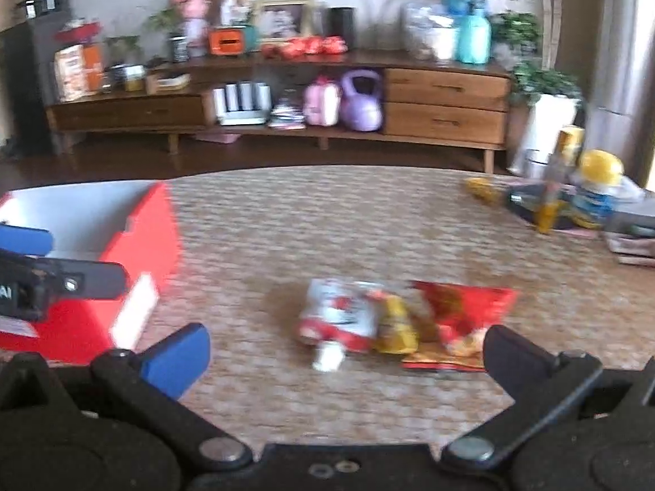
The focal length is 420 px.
Q1. With y pointing up, when moving the mouse from the framed photograph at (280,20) to the purple kettlebell, is the vertical offset positive or negative?
A1. Negative.

Q2. To push the wooden sideboard at (453,105) off the farther of the photo's left and right edges, which side of it do I poke, right or left?
A2. Right.

Q3. A caption banner slides in from one edge of the photo. From which edge, top or bottom, must it come to cover the framed photograph before the purple kettlebell?
A3. Top.

